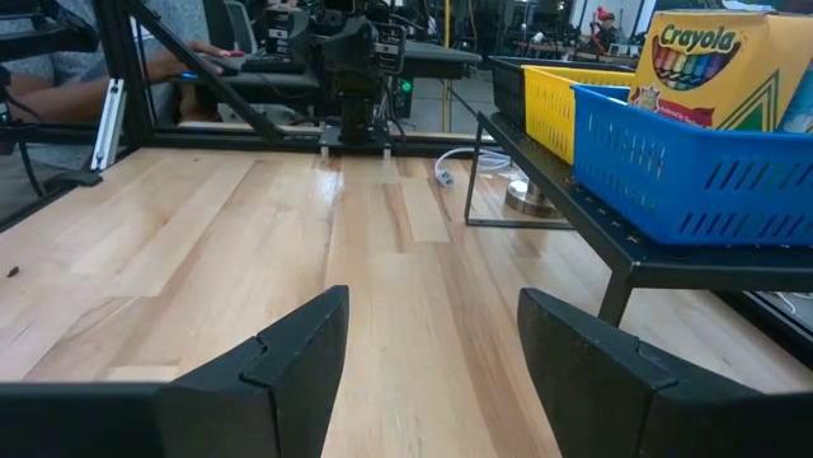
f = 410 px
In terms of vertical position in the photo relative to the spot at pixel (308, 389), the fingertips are further up.
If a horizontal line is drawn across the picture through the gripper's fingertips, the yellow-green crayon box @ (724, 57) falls above it.
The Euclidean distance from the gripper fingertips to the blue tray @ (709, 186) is 14 cm.
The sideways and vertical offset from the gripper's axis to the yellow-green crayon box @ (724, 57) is 13 cm to the right and 6 cm up.
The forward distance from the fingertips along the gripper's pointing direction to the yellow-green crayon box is 10 cm.
